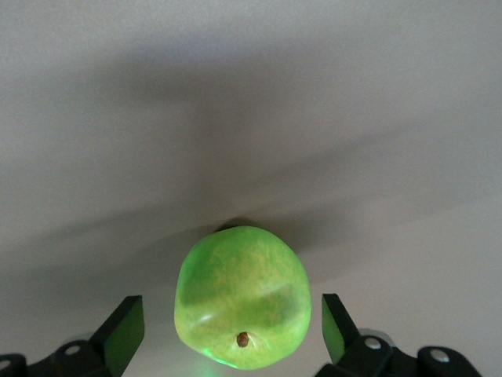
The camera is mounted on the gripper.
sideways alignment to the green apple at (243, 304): right 0.6 cm
